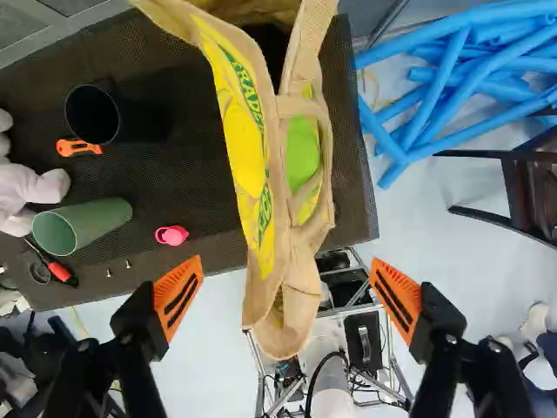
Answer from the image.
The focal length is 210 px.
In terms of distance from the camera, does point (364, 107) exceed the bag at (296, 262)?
yes
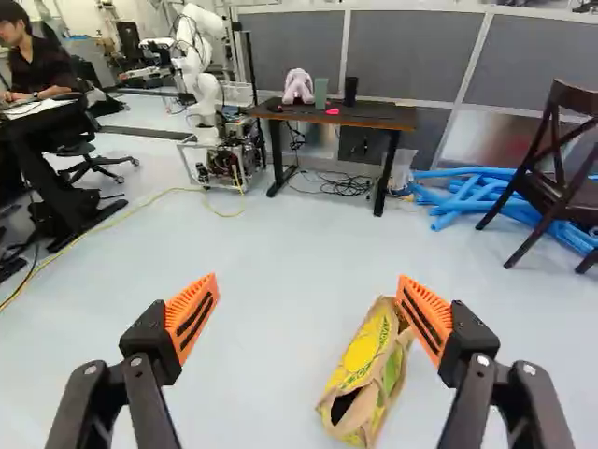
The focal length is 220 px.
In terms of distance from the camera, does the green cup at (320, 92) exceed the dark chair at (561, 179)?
yes
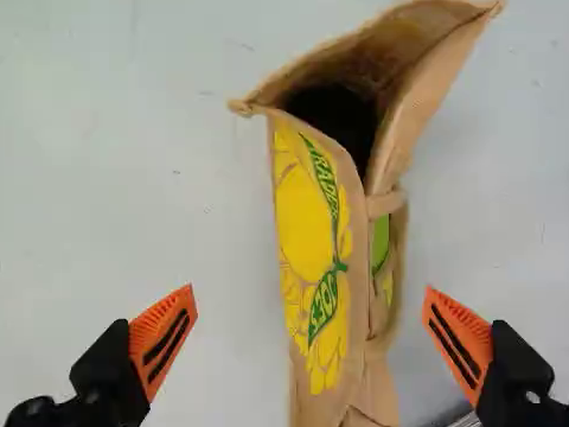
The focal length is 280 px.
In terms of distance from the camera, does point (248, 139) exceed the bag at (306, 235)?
yes
